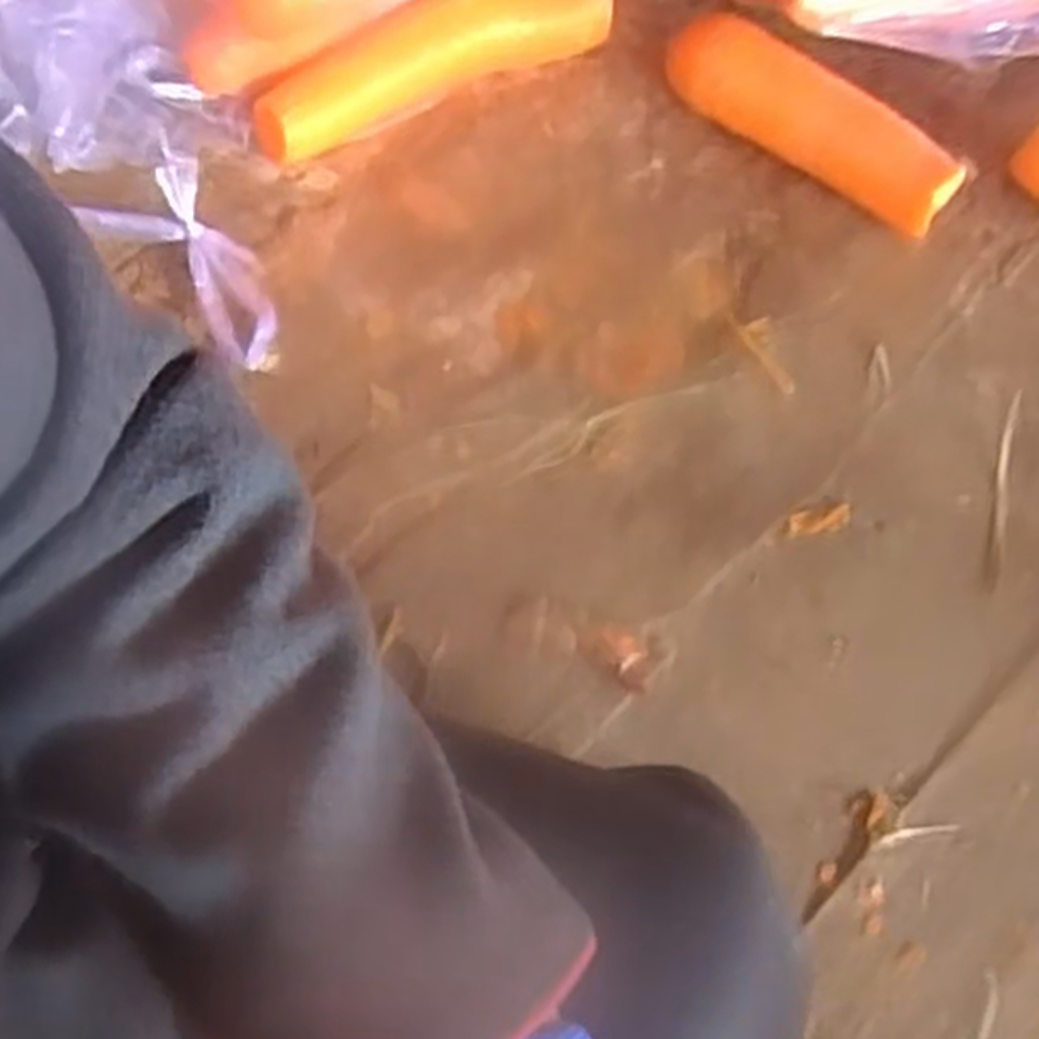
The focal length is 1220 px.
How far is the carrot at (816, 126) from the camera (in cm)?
61.0
